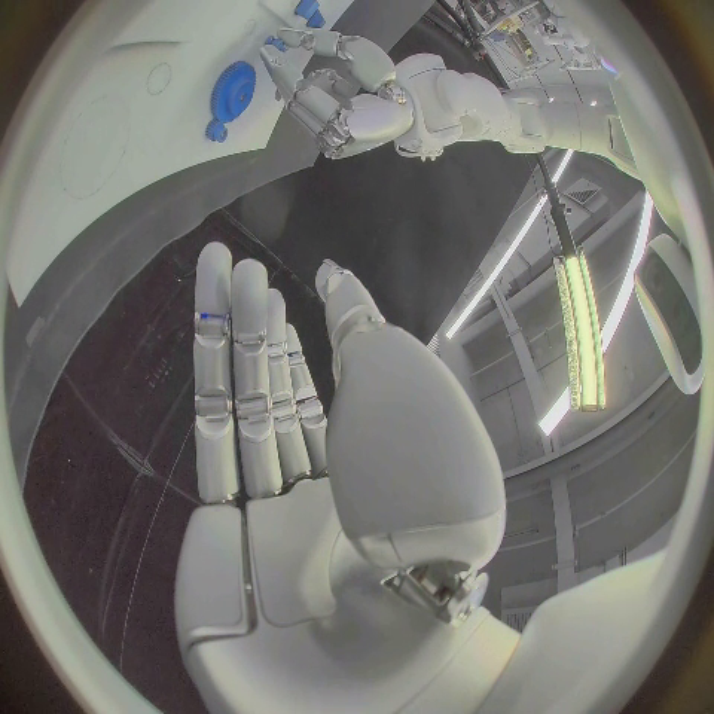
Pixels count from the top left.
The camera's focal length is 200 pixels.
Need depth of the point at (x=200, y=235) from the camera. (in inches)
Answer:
25.5 in
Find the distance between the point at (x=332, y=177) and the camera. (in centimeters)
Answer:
70.5 cm
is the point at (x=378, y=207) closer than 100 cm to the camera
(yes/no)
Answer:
yes
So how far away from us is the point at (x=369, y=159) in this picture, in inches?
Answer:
26.0 in
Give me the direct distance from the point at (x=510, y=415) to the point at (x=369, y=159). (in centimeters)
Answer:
253.0 cm
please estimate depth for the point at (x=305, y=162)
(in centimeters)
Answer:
52.9 cm
